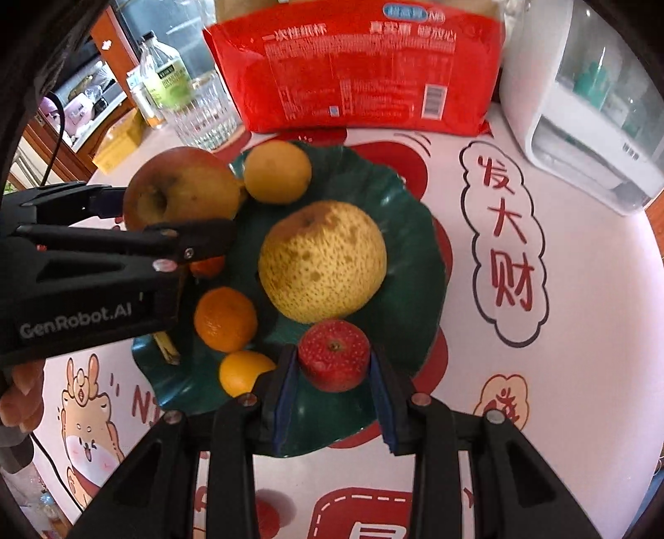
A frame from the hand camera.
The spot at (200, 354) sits 15.4 centimetres from the camera.
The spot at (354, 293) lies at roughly 11.8 centimetres from the camera.
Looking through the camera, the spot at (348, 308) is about 12.3 centimetres away.
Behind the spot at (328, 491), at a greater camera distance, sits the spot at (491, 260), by 4.3 centimetres.
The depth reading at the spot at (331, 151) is 18.5 centimetres.
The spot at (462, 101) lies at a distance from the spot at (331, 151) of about 14.4 centimetres.
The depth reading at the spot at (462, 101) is 17.2 centimetres.
